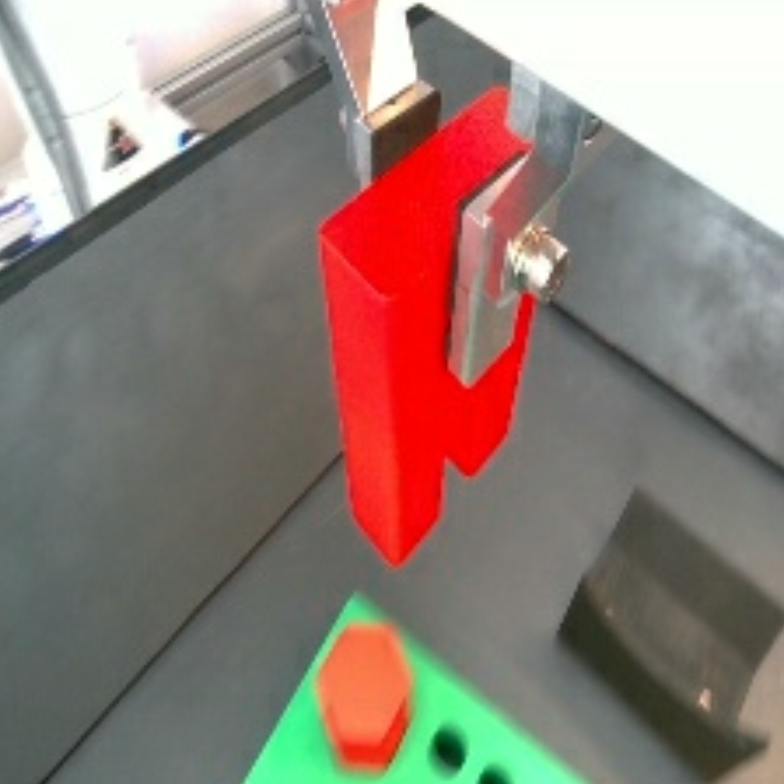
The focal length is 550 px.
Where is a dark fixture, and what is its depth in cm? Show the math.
Location: (680, 631)
Edges: (624, 696), (743, 577)
Size in pixels = √((743 − 624)² + (696 − 577)²) = 168 px
Real size ≈ 11.3 cm
Depth = focal length × real size / size in pixels = 550 × 11.3 / 168 = 37.0 cm
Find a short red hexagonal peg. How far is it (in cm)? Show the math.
Location: (369, 691)
Edges: (320, 696), (407, 696)
Size in pixels = 407 − 320 = 87 px
Real size ≈ 4.7 cm
Depth = focal length × real size / size in pixels = 550 × 4.7 / 87 = 29.7 cm
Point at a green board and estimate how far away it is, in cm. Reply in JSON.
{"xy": [295, 764], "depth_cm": 32.4}
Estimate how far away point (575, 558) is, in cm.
44.2
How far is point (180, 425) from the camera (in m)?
0.409
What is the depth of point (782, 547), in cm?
44.4
